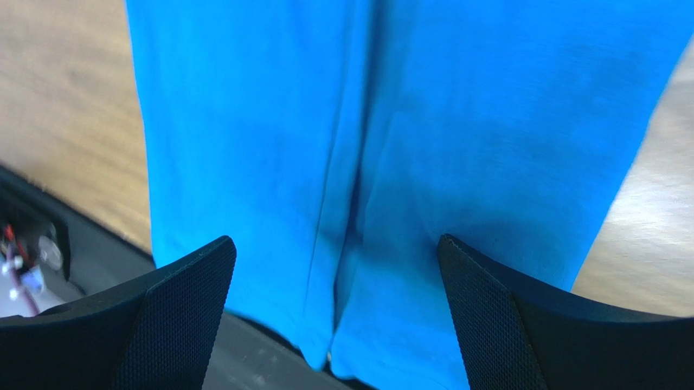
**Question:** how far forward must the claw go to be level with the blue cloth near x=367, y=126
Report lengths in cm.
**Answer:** 3.4 cm

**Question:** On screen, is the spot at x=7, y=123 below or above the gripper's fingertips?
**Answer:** above

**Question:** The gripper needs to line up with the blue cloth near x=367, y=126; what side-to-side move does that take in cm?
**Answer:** 1.3 cm to the right

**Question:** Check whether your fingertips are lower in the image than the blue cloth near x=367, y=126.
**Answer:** yes

